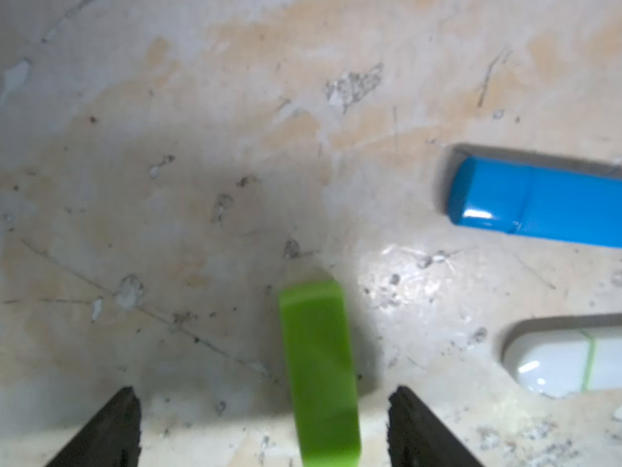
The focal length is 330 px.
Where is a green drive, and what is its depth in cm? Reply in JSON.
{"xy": [321, 378], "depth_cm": 8.6}
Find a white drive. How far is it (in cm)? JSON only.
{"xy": [604, 361], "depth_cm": 9.5}
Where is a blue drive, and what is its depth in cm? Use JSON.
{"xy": [554, 205], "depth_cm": 8.3}
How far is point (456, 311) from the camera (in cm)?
9.7
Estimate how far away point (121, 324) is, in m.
0.094
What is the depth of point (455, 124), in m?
0.085
